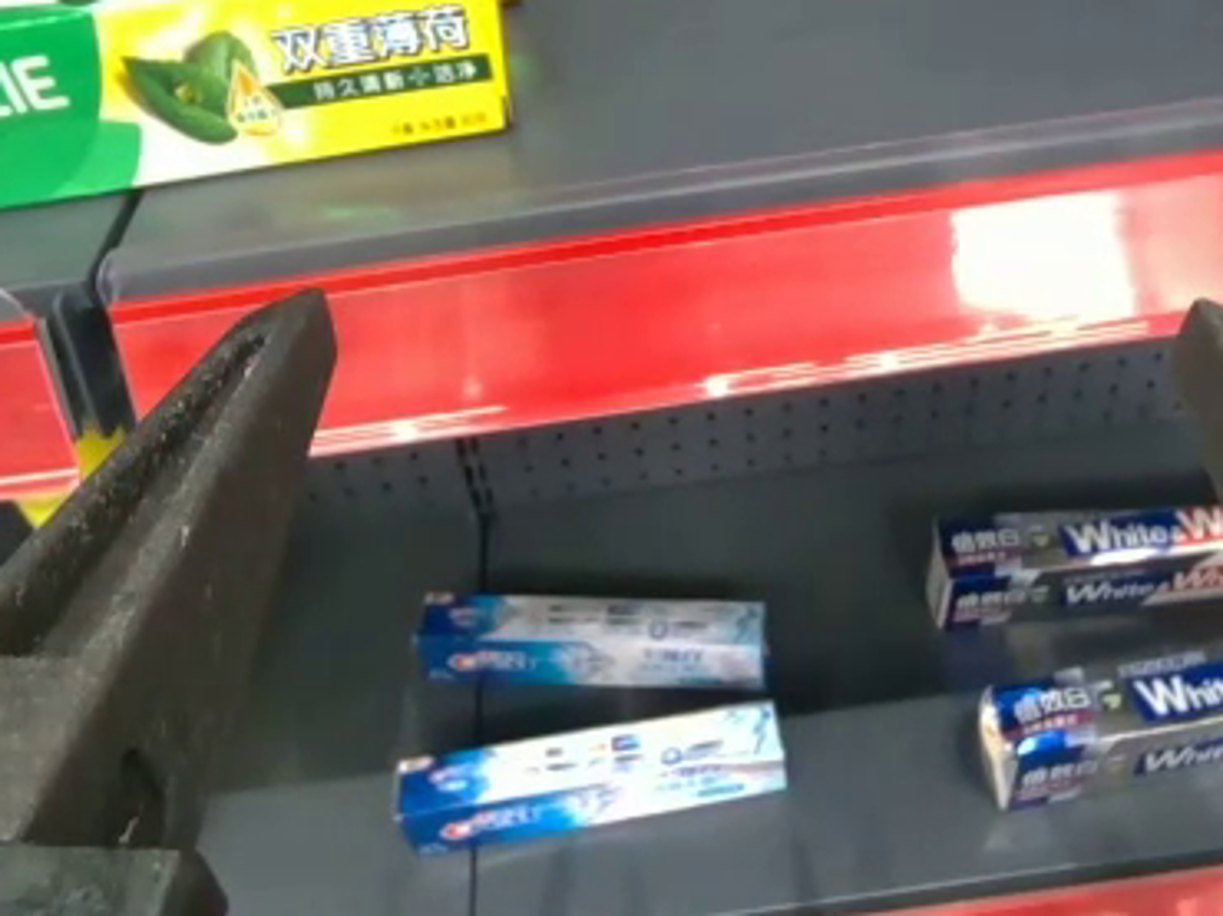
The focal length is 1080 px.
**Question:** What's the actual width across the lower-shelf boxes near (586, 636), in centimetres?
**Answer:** 4.7 cm

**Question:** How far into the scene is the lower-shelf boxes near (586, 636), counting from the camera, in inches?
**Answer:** 23.4 in

